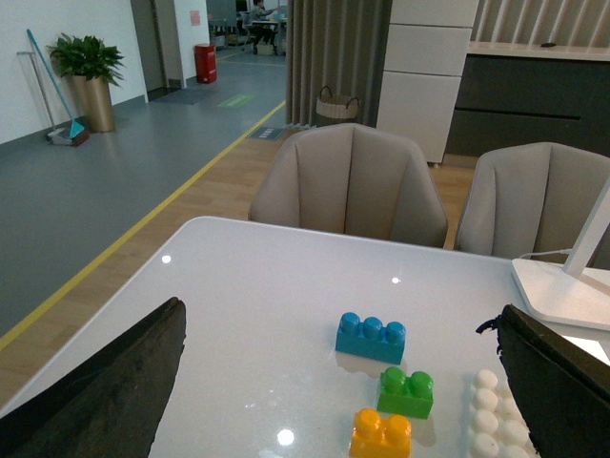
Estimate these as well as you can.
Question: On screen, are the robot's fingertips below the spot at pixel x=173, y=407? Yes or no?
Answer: No.

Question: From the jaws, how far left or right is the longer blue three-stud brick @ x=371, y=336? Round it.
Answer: About 8 cm right.

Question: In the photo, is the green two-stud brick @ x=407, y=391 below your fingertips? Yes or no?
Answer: Yes.

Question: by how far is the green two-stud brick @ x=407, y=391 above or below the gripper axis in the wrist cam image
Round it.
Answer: About 31 cm down.

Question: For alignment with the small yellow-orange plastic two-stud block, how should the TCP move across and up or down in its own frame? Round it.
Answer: 7 cm right and 31 cm down.

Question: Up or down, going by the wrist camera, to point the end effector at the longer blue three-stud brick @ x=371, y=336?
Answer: It's down.

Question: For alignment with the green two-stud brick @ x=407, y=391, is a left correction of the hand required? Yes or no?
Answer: No.

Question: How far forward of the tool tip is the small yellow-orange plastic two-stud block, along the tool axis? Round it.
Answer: 16 cm from the fingertips.

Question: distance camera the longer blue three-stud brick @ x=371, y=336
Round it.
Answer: Its depth is about 52 cm.

